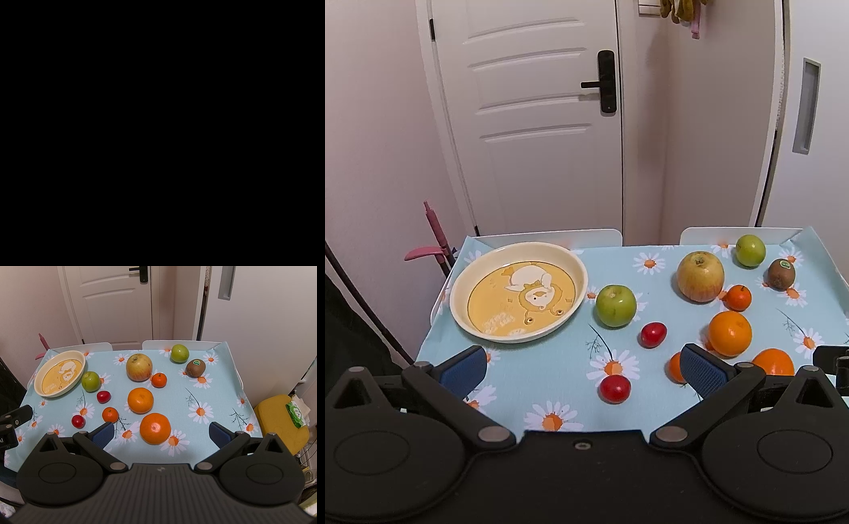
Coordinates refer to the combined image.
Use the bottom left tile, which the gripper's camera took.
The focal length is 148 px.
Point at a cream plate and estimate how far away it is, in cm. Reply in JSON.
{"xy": [83, 361], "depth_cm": 41.1}
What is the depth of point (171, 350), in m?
0.478
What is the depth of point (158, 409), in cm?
34.5
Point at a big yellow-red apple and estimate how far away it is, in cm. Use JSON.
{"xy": [139, 367], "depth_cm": 36.3}
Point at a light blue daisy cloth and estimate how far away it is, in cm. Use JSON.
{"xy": [208, 393], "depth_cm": 37.5}
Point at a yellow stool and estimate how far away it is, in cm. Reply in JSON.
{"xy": [281, 422], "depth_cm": 64.7}
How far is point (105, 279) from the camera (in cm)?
92.3
